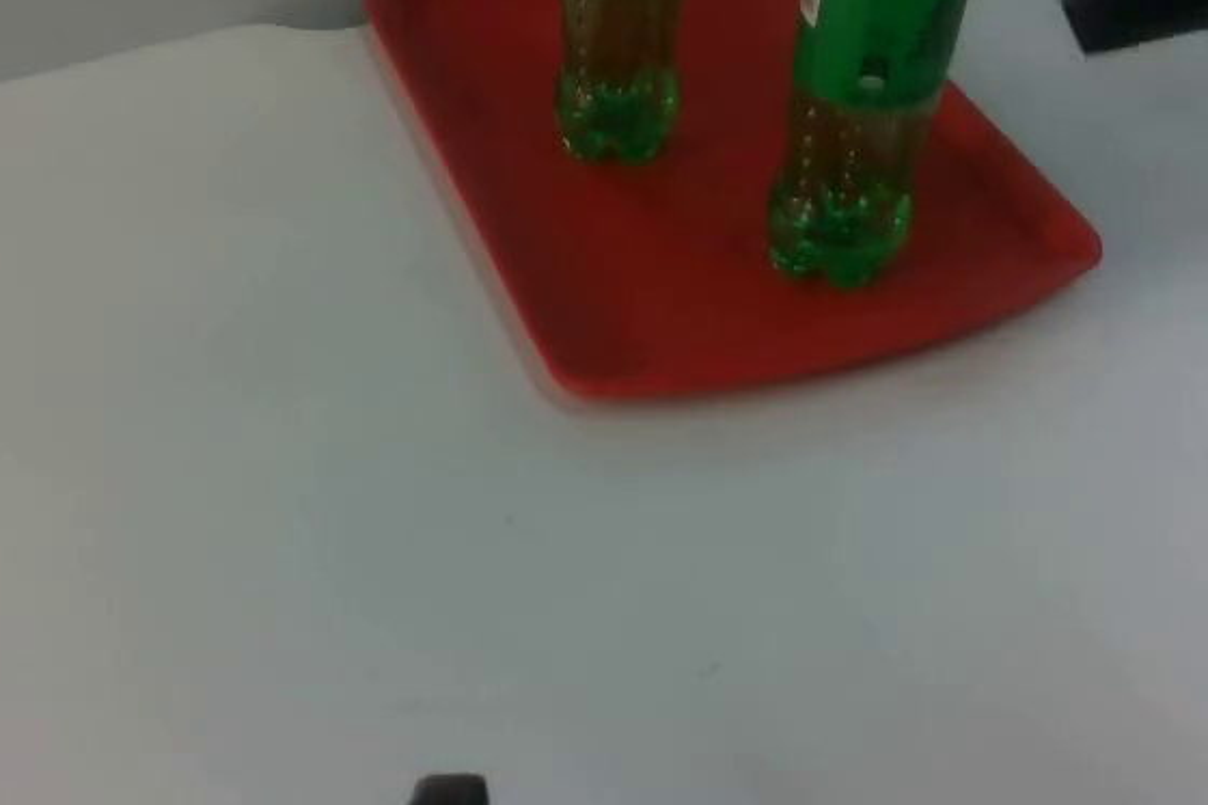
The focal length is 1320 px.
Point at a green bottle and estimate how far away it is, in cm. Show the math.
Position in the image: (879, 18)
Opposite edges: (793, 96), (927, 127)
Span in pixels = √((927 - 793)² + (127 - 96)²) = 138 px
True span ≈ 5.4 cm
Depth = focal length · true span / span in pixels = 1320 · 5.4 / 138 = 51.7 cm
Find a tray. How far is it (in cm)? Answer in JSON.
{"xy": [650, 294], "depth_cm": 58.1}
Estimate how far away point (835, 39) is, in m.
0.50
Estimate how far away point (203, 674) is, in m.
0.46
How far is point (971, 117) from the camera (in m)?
0.65
